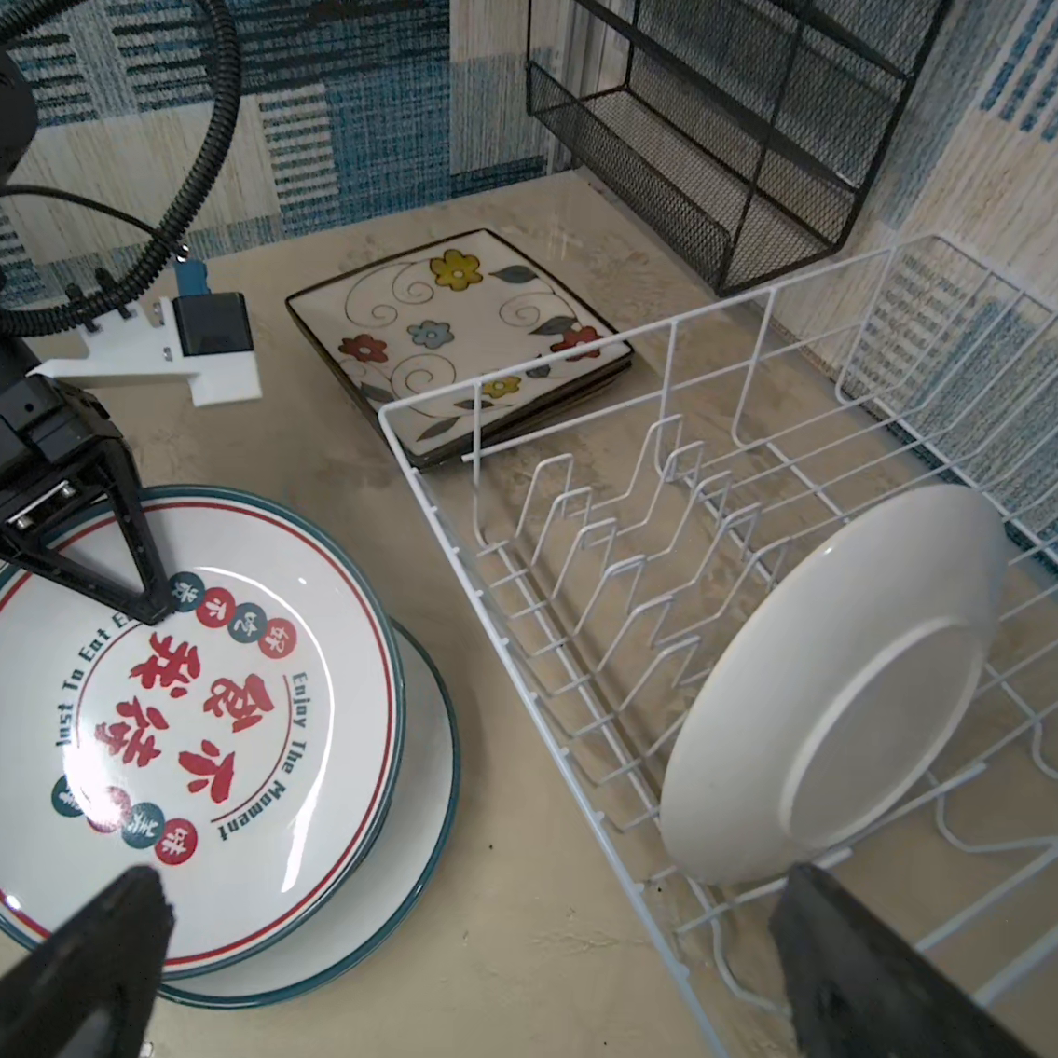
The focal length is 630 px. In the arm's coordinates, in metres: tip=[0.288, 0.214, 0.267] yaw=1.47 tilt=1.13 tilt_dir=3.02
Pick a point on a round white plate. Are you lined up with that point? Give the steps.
Round white plate: at (194, 748)
Where the gripper would land if lowered vertically: (446, 1022)
Error right in the image ~ -0.119 m
Error up in the image ~ 0.095 m
Image right, in the arm's axes = (cos(yaw), sin(yaw)) = (cos(1.47), sin(1.47)) = (0.101, 0.995)
Image up, in the arm's axes = (-sin(yaw), cos(yaw)) = (-0.995, 0.101)
Move = error right * image right + error up * image up = -0.119 * (0.101, 0.995) + 0.095 * (-0.995, 0.101) = (-0.107, -0.109) m
Target = tip + move = (0.288, 0.214) + (-0.107, -0.109) = (0.181, 0.105) m
Distance to move = sqrt((-0.107)**2 + (-0.109)**2) = 0.153 m
Lined up (within 0.02 m)? 0.153 >= 0.02, so no
